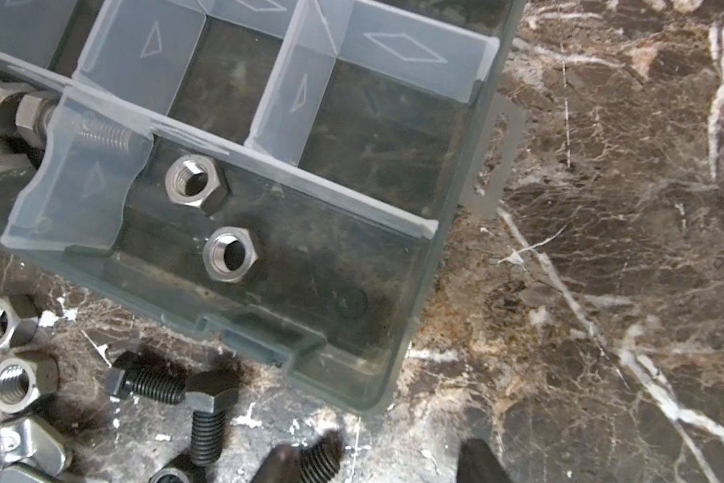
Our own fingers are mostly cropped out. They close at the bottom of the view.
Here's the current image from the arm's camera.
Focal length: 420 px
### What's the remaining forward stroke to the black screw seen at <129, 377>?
About 7.9 cm

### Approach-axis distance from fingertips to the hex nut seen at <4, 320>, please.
About 10.9 cm

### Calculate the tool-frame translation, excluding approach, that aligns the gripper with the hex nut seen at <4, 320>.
18.7 cm to the left, 4.8 cm down

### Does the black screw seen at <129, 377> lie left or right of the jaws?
Left

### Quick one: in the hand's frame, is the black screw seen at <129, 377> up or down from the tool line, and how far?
5.4 cm down

